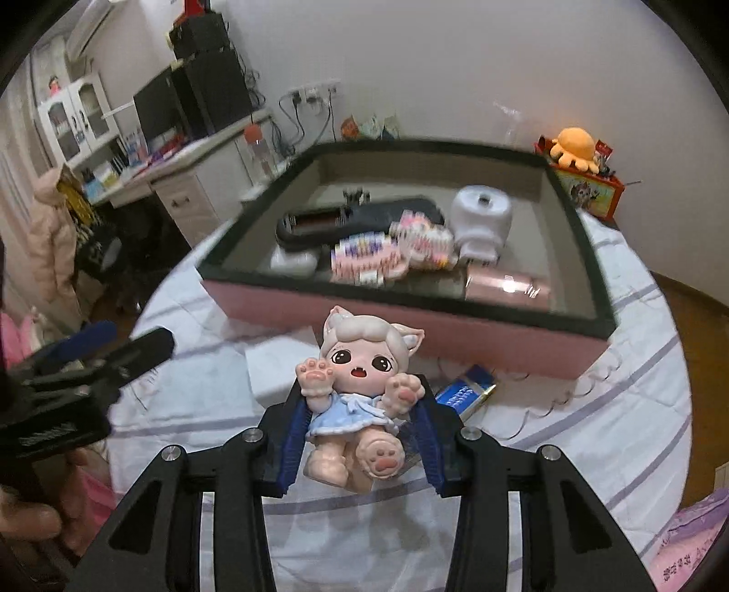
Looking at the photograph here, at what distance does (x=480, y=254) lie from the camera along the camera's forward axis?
0.186 metres

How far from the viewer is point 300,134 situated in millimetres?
1078

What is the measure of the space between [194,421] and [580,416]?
0.260 m

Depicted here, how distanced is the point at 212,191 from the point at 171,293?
812 mm

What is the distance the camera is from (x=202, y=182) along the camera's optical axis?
0.816m

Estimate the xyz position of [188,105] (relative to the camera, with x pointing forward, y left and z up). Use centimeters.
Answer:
(71.5, 66.5, 80.5)

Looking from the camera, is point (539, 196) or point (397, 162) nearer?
point (539, 196)

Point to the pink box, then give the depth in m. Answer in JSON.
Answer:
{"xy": [471, 339], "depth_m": 0.146}

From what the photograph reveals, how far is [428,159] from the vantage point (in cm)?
28.3

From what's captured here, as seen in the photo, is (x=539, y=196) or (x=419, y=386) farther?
(x=539, y=196)

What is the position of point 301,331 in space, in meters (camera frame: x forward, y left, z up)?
(0.183, 0.038, -0.013)

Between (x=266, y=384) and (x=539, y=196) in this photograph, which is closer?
(x=266, y=384)

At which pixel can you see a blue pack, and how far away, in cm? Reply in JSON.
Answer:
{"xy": [465, 392], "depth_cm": 14.4}

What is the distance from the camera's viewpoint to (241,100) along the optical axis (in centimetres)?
86.4

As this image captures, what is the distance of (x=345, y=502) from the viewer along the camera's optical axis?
12.7 cm

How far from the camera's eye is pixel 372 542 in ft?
0.362

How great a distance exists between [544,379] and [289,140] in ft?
4.472

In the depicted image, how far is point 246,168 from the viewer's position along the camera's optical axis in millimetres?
992

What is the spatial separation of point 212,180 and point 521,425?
3.625 ft

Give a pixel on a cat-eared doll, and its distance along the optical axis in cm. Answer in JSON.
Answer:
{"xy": [360, 378], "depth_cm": 10.3}

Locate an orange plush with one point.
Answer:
[577,146]
